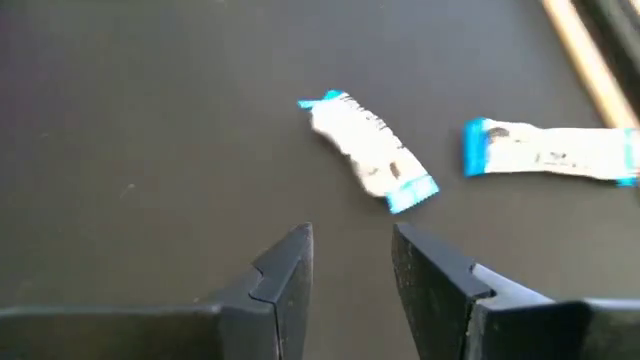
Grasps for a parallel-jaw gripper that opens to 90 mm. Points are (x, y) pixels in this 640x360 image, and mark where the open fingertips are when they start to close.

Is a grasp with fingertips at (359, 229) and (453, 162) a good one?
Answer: Yes

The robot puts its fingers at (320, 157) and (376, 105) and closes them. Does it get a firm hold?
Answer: Yes

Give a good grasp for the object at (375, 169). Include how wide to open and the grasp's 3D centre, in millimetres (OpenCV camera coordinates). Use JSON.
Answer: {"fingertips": [[332, 171], [397, 122]], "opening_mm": 52, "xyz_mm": [24, -21, 199]}

